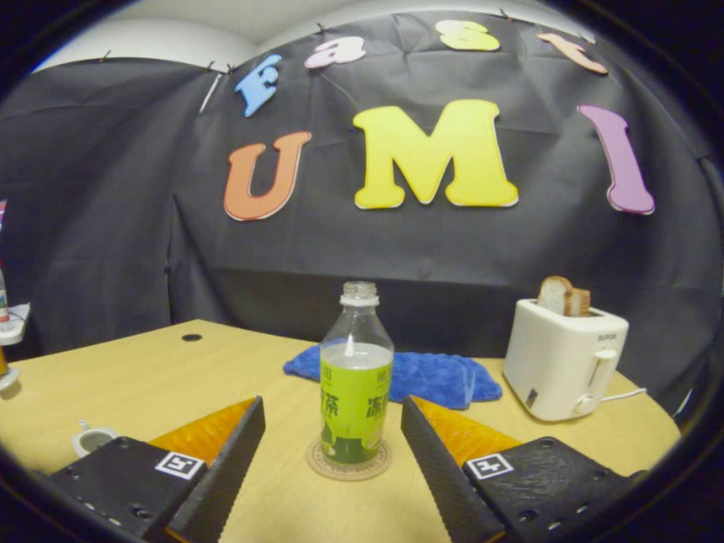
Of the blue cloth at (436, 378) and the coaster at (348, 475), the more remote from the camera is the blue cloth.
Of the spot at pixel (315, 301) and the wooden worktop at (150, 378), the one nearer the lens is the wooden worktop at (150, 378).
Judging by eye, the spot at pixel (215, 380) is 34.9cm from the camera.
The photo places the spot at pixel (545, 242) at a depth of 40.3cm.
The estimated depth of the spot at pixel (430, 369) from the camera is 40.0cm.
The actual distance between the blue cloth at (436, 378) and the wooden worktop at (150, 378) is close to 47.1cm.
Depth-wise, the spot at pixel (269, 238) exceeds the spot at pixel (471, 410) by 33.8cm.
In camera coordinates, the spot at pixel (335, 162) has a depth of 58.1cm.
